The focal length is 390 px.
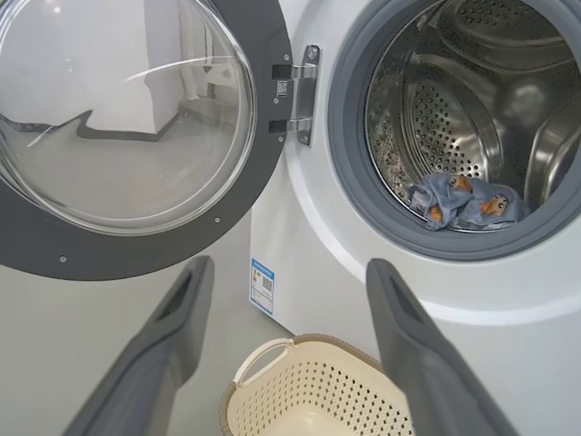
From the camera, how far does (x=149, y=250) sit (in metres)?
0.478

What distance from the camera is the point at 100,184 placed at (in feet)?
1.166

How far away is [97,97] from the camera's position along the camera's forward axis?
331mm

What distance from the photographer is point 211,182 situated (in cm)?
41.8

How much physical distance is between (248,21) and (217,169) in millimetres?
169

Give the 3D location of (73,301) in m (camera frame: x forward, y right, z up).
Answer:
(0.736, -0.421, -0.163)

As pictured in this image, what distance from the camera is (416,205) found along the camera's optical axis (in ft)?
1.810

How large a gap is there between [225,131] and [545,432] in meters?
0.476

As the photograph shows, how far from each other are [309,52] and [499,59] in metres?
0.336

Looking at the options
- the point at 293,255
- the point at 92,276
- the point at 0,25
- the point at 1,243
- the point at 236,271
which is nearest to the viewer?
the point at 0,25

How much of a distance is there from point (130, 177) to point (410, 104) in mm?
540

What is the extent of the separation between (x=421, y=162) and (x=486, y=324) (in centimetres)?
36.8

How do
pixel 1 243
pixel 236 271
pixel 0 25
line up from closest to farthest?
pixel 0 25 → pixel 1 243 → pixel 236 271

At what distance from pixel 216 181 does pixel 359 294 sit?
26.7cm

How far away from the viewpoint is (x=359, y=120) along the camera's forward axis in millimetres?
538

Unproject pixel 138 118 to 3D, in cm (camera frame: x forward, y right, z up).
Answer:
(35.5, -14.3, 9.4)

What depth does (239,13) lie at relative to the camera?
0.409 m

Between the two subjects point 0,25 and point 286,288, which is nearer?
point 0,25

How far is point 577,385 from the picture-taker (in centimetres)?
38.7

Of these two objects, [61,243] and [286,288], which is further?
[286,288]

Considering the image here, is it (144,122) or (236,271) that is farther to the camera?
(236,271)

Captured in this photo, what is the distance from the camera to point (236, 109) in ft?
1.331

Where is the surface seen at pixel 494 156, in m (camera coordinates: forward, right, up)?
(0.686, 0.362, 0.109)
